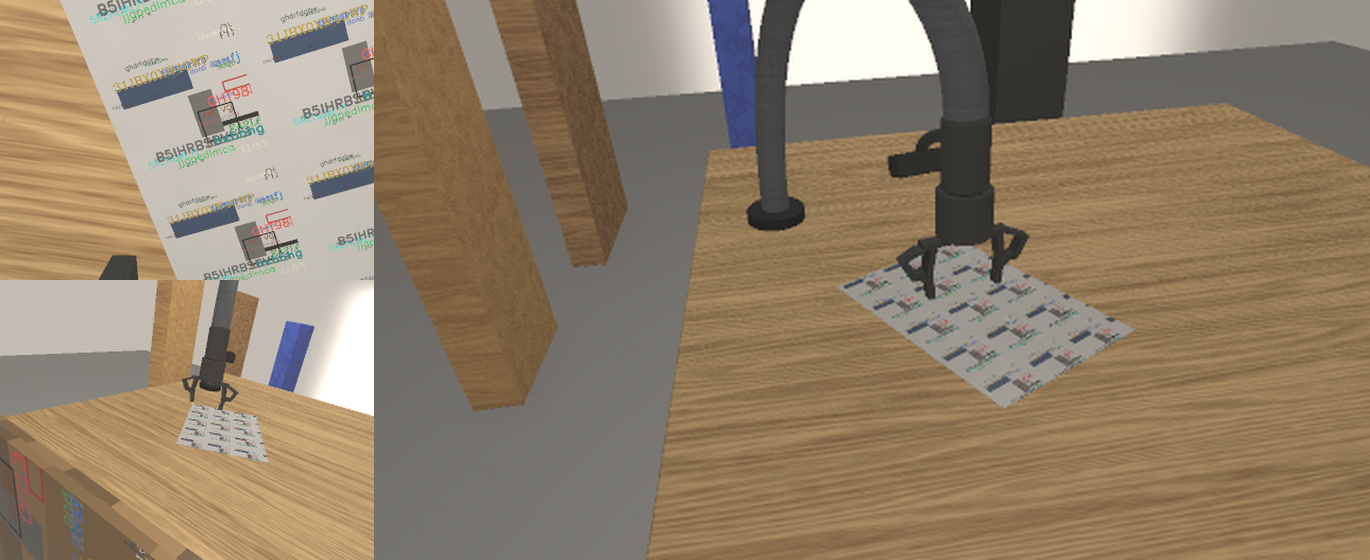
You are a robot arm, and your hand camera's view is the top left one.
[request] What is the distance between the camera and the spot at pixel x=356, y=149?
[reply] 178 mm
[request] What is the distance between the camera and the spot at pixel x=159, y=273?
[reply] 208 mm
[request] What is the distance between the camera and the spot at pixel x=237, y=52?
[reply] 166 mm
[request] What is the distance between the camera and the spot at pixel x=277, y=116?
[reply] 175 mm
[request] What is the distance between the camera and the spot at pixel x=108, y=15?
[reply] 165 mm
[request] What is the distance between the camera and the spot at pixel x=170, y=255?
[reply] 203 mm
